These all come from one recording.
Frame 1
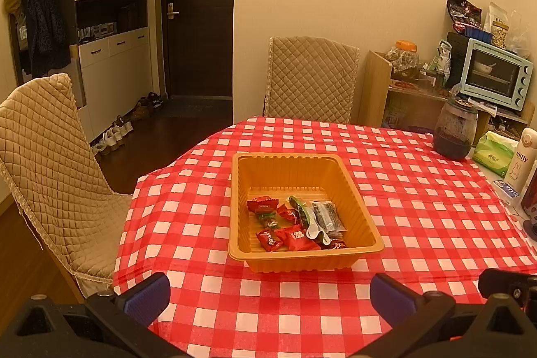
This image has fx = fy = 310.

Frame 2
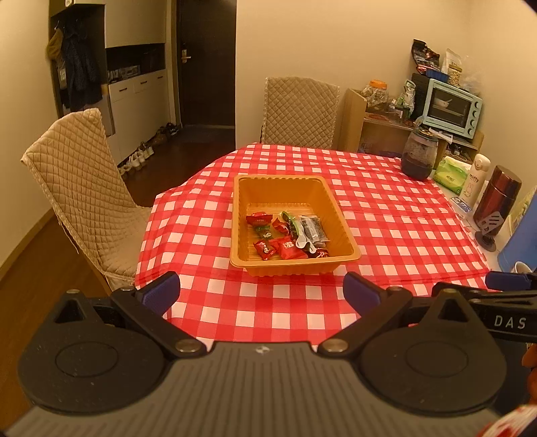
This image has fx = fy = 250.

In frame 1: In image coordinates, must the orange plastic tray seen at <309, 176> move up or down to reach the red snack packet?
down
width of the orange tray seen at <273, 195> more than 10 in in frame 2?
nope
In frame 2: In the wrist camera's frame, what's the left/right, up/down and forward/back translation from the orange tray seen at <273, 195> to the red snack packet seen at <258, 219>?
left by 1.3 in, down by 2.1 in, back by 3.8 in
